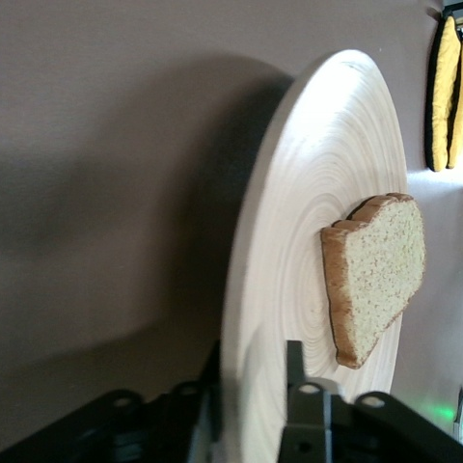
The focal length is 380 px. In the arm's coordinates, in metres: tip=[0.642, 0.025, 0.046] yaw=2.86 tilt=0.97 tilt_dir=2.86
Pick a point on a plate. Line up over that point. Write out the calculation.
Plate: at (332, 151)
Going straight down, the gripper lands at: (181, 352)
Offset right in the picture ≈ 0.109 m
Offset up in the picture ≈ 0.110 m
Picture right, in the arm's axes = (cos(yaw), sin(yaw)) = (cos(2.86), sin(2.86)) = (-0.961, 0.278)
Picture up, in the arm's axes = (-sin(yaw), cos(yaw)) = (-0.278, -0.961)
Move = offset right * picture right + offset up * picture up = 0.109 * (-0.961, 0.278) + 0.110 * (-0.278, -0.961) = (-0.135, -0.075) m
Goal = tip + move = (0.642, 0.025) + (-0.135, -0.075) = (0.507, -0.050) m
Distance to move = sqrt((-0.135)^2 + (-0.075)^2) = 0.154 m
Lined up before the move (within 0.02 m)? 0.154 >= 0.02, so no
